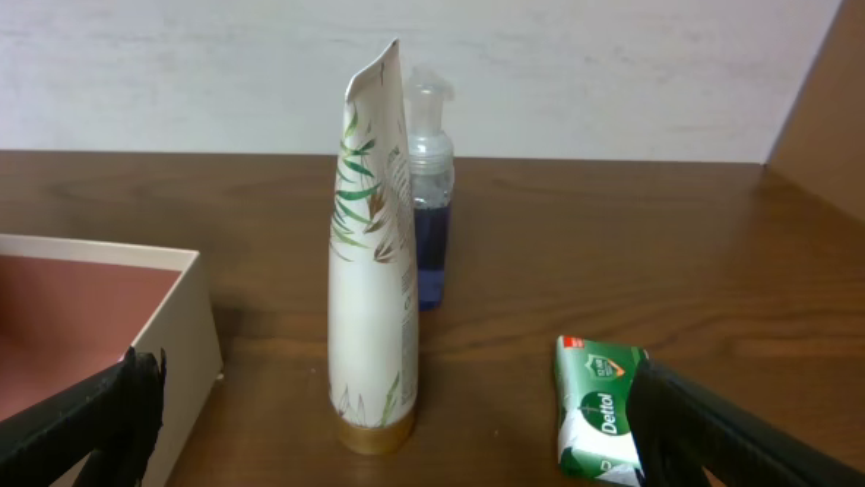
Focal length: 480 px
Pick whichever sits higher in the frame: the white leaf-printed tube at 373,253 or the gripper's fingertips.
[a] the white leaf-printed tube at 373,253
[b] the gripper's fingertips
[a]
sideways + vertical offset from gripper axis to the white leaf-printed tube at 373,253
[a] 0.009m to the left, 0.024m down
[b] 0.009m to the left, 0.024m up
[a]
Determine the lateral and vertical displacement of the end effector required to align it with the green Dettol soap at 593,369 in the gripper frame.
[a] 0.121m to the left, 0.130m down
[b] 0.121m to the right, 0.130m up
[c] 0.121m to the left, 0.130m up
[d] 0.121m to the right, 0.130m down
[d]
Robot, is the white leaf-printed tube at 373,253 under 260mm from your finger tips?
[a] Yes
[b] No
[a]
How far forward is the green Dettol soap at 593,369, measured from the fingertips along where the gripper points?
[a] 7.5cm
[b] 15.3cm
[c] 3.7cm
[b]
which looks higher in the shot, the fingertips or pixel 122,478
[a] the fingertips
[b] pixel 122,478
[a]
